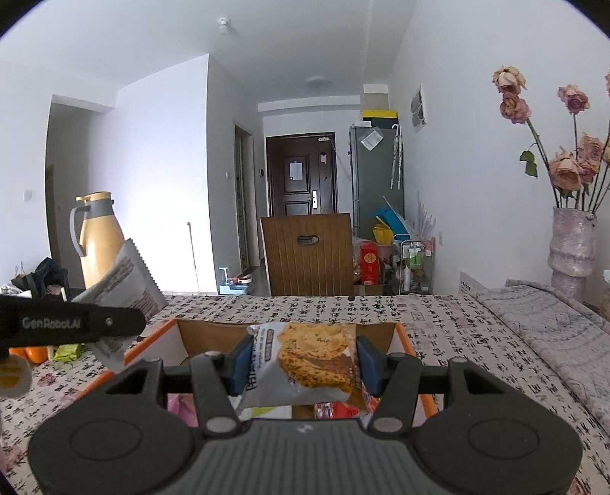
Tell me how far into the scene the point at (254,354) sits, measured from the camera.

Along the camera's viewing axis, the point at (254,354) is 12.3 cm out.

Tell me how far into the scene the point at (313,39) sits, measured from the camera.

Along the camera's viewing axis, the point at (313,39) is 208.3 cm out.

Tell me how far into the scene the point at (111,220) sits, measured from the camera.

Along the camera's viewing axis, the point at (111,220) is 58.5 cm out.

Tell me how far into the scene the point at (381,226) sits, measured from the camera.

Along the camera's viewing axis, the point at (381,226) is 271.9 cm out.

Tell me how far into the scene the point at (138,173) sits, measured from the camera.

Along the camera's viewing axis, the point at (138,173) is 259.0 cm out.

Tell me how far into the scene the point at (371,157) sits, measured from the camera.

Along the camera's viewing axis, the point at (371,157) is 276.2 cm out.

